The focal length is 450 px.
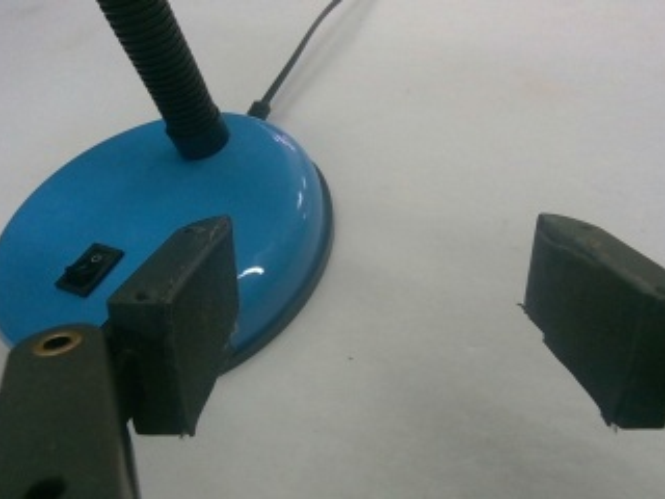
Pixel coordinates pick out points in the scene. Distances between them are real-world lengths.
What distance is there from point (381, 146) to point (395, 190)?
0.032 meters

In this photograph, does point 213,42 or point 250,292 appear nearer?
point 250,292

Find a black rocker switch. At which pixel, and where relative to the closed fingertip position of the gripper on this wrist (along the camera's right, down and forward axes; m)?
(88, 269), offset (-0.102, 0.001, 0.055)

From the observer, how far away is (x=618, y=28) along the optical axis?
258mm

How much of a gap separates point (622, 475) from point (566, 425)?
0.058 feet

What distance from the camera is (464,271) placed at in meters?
0.170

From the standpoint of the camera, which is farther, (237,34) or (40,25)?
(40,25)

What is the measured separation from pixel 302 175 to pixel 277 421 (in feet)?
0.311

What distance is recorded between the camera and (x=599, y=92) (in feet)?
0.734

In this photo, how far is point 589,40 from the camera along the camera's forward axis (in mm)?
254

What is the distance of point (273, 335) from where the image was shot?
166mm

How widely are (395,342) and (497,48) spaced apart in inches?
7.92

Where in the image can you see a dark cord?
[296, 57]

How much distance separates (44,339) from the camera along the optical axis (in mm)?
68

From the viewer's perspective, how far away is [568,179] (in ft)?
0.624

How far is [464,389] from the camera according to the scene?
14.3 centimetres

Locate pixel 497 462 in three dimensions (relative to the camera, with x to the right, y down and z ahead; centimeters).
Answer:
(4.8, 6.2, 12.8)

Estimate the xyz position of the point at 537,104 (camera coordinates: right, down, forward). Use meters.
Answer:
(0.105, -0.074, 0.226)

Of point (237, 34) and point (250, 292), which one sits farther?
point (237, 34)
